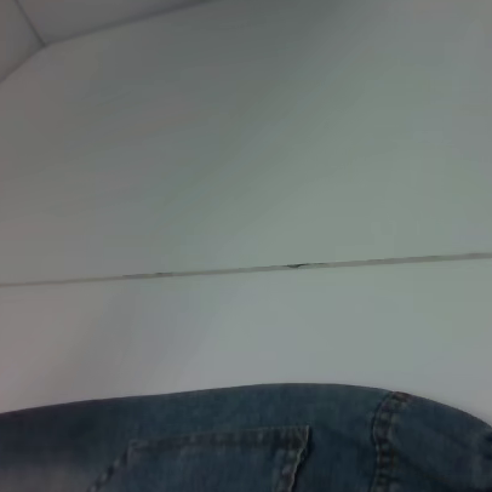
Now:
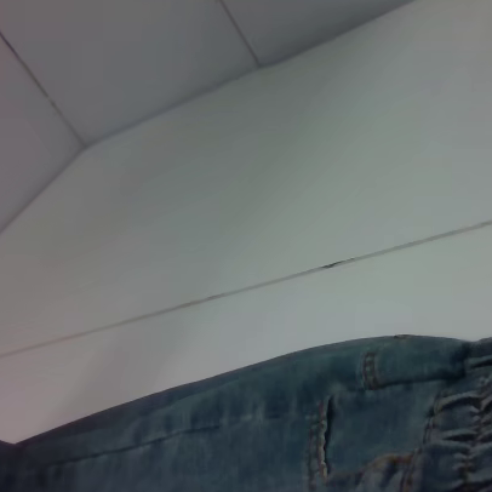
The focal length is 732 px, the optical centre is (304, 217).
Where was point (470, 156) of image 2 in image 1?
[472, 162]
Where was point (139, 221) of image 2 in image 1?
[93, 154]
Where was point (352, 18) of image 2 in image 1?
out of view
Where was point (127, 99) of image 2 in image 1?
[94, 2]
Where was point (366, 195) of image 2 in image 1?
[350, 184]
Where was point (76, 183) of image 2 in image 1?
[28, 89]
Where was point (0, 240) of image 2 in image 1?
out of view
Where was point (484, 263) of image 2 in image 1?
[477, 307]
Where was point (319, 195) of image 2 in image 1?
[297, 171]
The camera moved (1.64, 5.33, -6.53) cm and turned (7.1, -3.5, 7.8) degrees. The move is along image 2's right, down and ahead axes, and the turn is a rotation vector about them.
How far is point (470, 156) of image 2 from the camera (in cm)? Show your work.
Match in image 1: (472, 162)
Lens distortion: small
With the camera's turn undone = (472, 162) rotated by (-7.1, 3.5, -7.8) degrees = (516, 227)
Parallax in y = 227 - 156 = 71 px
Pixels from centre = 227 - 217 = 10 px
Depth = (focal length · move down - pixels from centre · move ahead) / parallax = (732 · 5.33 - 10 · (-6.53)) / 71 = (3901.56 - (-65.3)) / 71 = 3966.86 / 71 = 55.9 cm
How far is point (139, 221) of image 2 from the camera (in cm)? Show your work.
Match in image 1: (93, 154)
Lens distortion: small
With the camera's turn undone = (93, 154) rotated by (-7.1, 3.5, -7.8) degrees = (140, 271)
Parallax in y = 271 - 221 = 50 px
Pixels from centre = 271 - 217 = 54 px
Depth = (focal length · move down - pixels from centre · move ahead) / parallax = (732 · 5.33 - 54 · (-6.53)) / 50 = (3901.56 - (-352.62)) / 50 = 4254.18 / 50 = 85.1 cm
